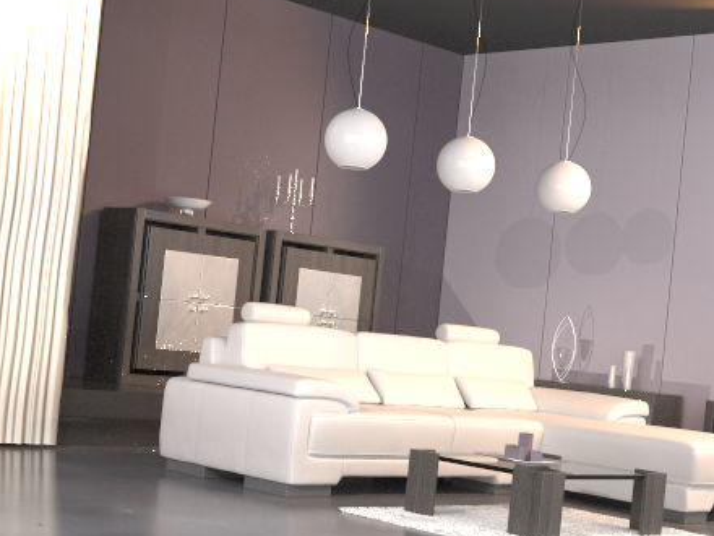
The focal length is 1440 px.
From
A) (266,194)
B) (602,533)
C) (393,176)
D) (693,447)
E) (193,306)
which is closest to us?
(602,533)

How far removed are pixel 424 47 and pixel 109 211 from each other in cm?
331

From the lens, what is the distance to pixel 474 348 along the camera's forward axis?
27.2ft

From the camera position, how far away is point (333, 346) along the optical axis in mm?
7429

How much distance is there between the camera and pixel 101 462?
22.8 ft

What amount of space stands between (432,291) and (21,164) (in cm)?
476

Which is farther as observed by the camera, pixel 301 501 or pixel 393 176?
pixel 393 176

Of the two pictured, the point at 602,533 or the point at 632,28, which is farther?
the point at 632,28

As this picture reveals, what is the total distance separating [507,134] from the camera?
1105cm

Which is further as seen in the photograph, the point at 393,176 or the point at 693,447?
the point at 393,176

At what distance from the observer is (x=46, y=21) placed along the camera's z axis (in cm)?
722

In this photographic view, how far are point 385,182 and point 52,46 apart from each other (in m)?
4.02

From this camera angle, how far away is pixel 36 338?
727 cm

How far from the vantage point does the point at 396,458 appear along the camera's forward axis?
6.83m

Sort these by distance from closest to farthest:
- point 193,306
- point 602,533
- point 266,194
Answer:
1. point 602,533
2. point 193,306
3. point 266,194

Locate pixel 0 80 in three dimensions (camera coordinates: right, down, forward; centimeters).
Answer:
(-177, -93, 703)

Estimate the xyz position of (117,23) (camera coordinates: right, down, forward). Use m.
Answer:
(-1.51, -1.54, 8.97)

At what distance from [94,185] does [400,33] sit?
299cm

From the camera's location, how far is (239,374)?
21.6 feet

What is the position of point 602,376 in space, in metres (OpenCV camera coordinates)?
(1.72, 0.76, 10.27)

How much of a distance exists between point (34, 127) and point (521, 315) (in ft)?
15.4

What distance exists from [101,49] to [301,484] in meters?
3.68

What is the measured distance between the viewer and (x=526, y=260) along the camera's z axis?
35.5 feet
